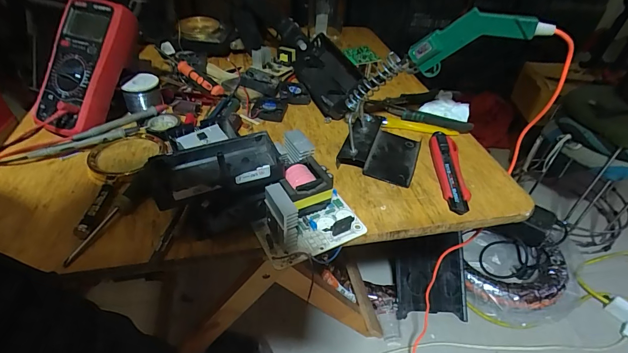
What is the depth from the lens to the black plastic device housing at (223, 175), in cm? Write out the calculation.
Opposite edges: (151, 185), (281, 155)
Real span across the view ≈ 13.7 cm
Apparent span = √((281 - 151)² + (185 - 155)²) = 133 px
Focal length ≈ 350 px
Depth = focal length · real span / apparent span = 350 · 13.7 / 133 = 36.1 cm
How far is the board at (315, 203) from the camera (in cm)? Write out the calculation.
Opposite edges: (286, 131), (355, 238)
Real span across the view ≈ 14.0 cm
Apparent span = √((355 - 286)² + (238 - 131)²) = 127 px
Depth = focal length · real span / apparent span = 350 · 14.0 / 127 = 38.6 cm
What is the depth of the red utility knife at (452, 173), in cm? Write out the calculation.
Opposite edges: (438, 131), (462, 215)
Real span across the view ≈ 11.5 cm
Apparent span = √((462 - 438)² + (215 - 131)²) = 87 px
Depth = focal length · real span / apparent span = 350 · 11.5 / 87 = 46.3 cm
